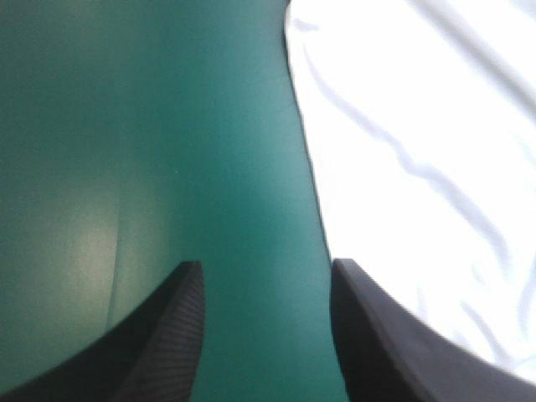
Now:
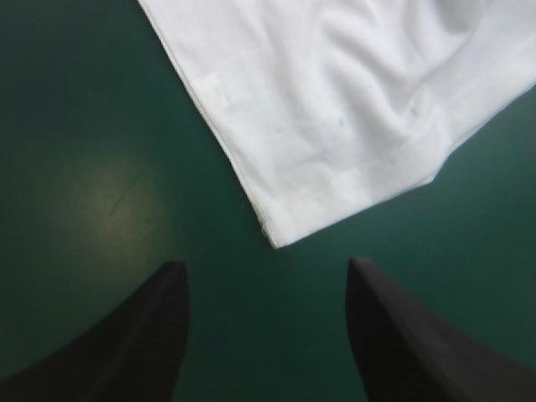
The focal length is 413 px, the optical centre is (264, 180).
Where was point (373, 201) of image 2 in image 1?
out of view
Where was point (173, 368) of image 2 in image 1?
on the gripper
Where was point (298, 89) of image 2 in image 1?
hidden
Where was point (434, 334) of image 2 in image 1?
on the gripper
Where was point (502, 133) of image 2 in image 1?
out of view
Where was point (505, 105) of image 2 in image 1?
out of view
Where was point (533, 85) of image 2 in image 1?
out of view
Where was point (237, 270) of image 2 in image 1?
out of view
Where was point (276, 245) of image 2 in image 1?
out of view
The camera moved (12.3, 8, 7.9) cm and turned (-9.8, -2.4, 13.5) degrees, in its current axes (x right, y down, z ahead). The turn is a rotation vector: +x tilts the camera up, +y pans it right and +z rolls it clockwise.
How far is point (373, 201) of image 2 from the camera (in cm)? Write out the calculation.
In image 1: out of view, so can't triangulate
Depth by eye: about 23.0 cm
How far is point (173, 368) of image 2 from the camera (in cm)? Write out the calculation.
In image 1: it moves with the camera, so can't triangulate
Depth by eye: about 10.4 cm
